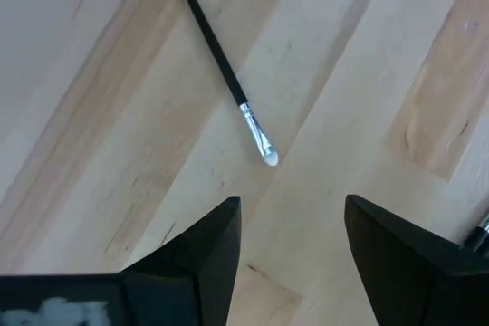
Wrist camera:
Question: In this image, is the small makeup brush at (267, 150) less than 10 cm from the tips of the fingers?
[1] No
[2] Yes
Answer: [2] Yes

